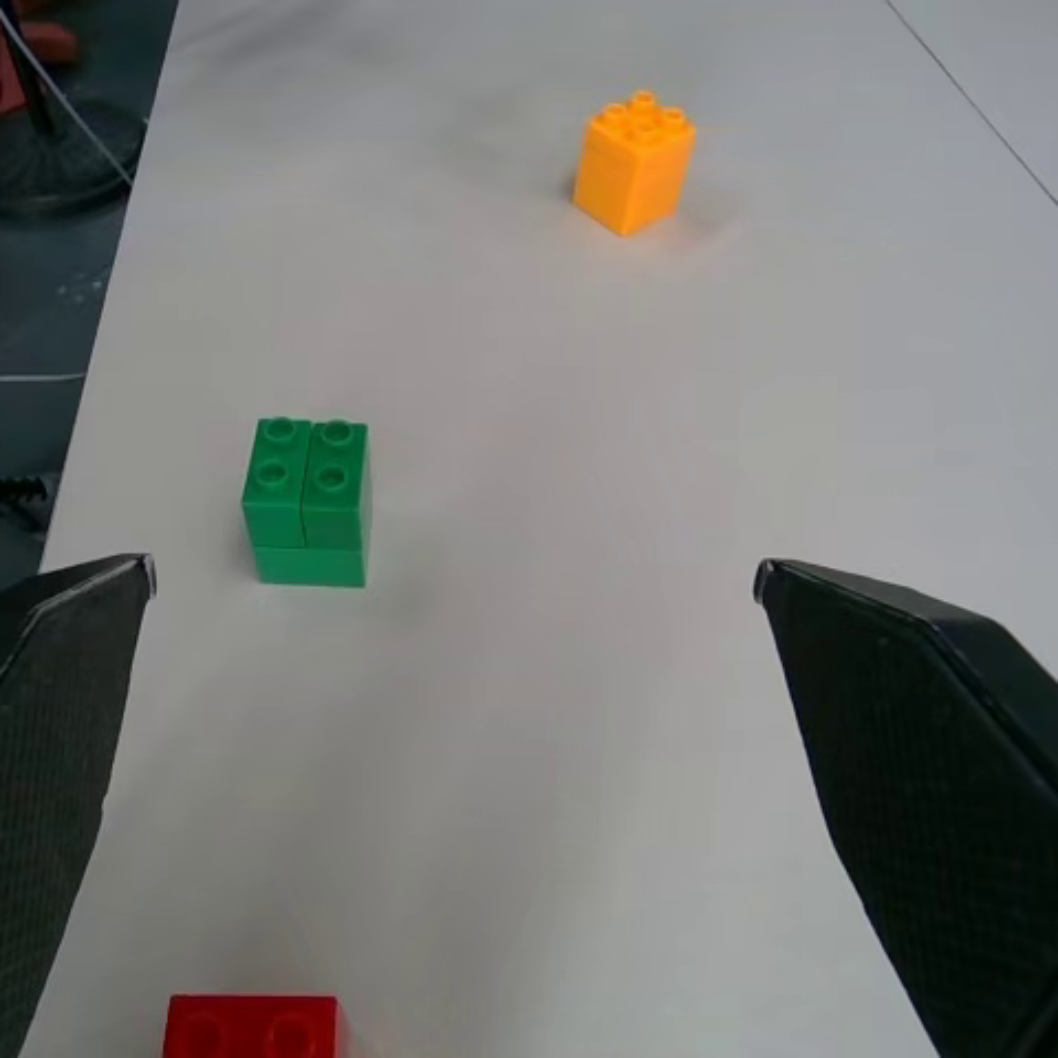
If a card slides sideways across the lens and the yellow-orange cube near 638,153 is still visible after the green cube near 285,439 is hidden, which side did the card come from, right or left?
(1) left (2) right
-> (1) left
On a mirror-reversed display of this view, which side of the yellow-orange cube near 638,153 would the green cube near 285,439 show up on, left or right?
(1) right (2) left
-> (1) right
